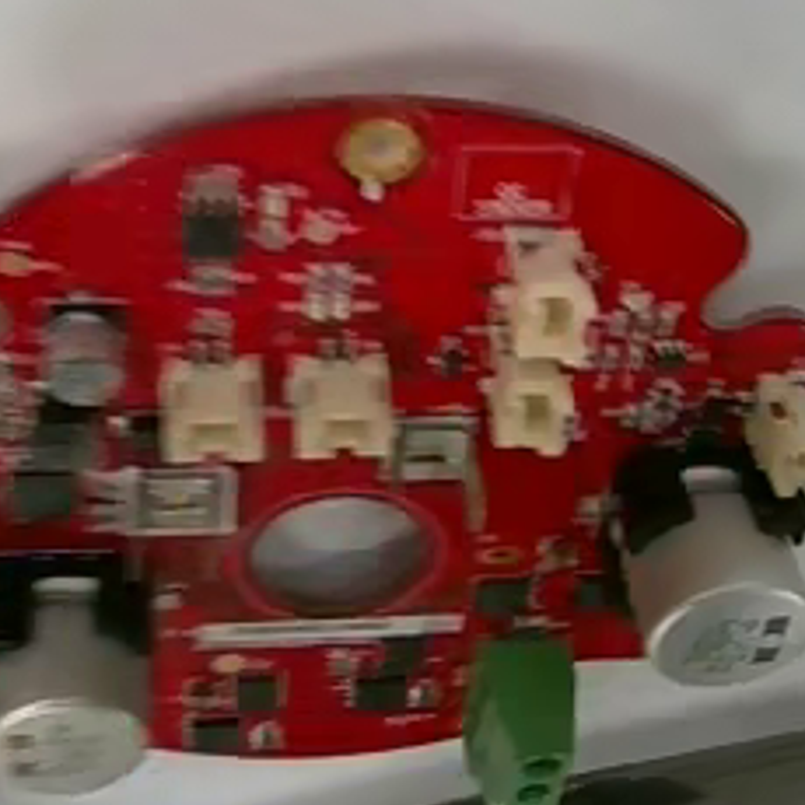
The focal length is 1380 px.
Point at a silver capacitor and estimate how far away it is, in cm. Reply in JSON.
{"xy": [708, 600], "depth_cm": 12.1}
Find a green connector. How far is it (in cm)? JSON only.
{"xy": [523, 708], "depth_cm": 14.4}
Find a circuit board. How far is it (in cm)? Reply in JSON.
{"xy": [316, 421], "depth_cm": 11.8}
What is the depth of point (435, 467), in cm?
13.1
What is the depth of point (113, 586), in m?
0.13
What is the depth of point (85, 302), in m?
0.11
